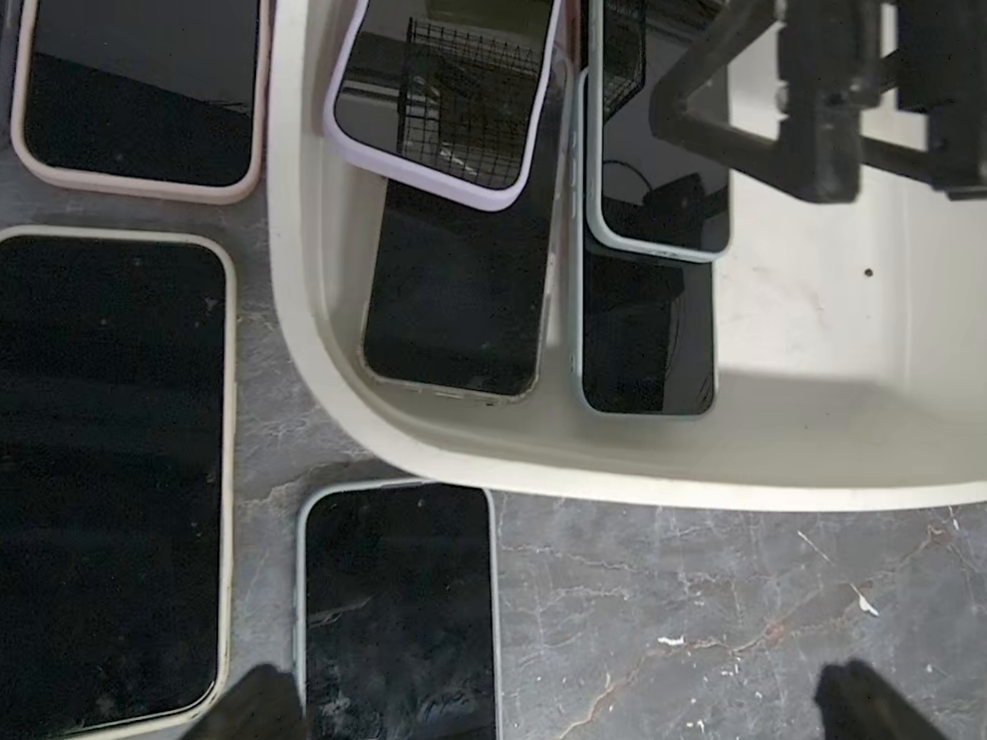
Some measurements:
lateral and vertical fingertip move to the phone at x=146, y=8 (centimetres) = 14.9 left, 7.1 up
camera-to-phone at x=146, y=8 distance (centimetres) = 24.3
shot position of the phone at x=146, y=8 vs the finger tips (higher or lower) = higher
